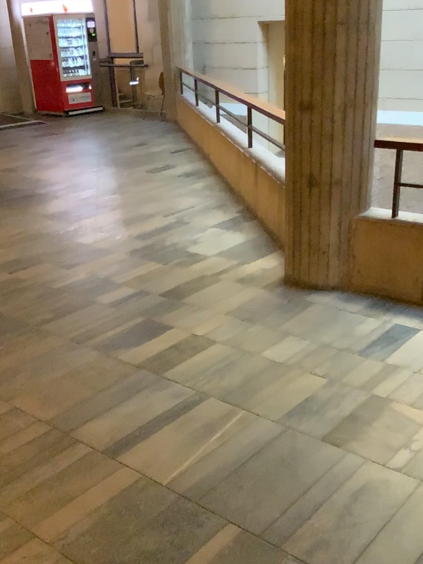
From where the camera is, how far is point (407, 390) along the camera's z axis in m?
3.04

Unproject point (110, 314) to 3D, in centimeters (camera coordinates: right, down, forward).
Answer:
(-60, 20, 402)

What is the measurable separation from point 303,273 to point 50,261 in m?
1.91

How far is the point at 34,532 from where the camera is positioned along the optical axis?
7.46ft

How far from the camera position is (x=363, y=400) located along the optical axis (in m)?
2.99

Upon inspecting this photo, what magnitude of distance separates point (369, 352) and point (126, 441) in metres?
1.36

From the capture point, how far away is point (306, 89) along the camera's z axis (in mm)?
3812

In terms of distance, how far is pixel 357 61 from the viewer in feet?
12.8

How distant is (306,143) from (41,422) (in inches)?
84.3

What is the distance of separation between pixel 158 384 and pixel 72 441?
57 cm

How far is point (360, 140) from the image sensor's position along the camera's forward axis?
4.04 meters

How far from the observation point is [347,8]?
369 cm

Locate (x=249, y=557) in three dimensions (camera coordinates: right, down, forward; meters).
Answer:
(0.12, 0.89, 2.12)

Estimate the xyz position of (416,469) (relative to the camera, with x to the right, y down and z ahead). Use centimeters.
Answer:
(78, 71, 250)

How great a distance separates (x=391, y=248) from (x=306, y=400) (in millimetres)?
1404

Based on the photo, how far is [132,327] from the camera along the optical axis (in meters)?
3.84

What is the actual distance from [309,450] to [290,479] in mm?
202

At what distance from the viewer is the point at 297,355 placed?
3424 millimetres
